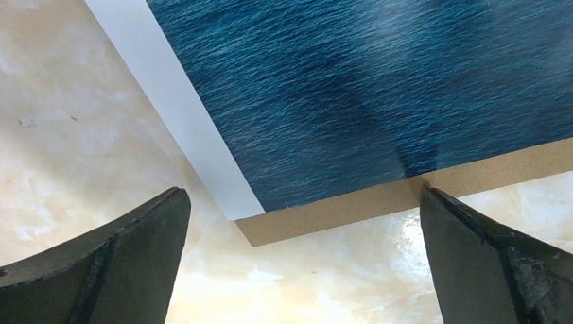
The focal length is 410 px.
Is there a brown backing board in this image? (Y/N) Y
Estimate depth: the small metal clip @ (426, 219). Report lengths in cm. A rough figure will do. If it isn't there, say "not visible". not visible
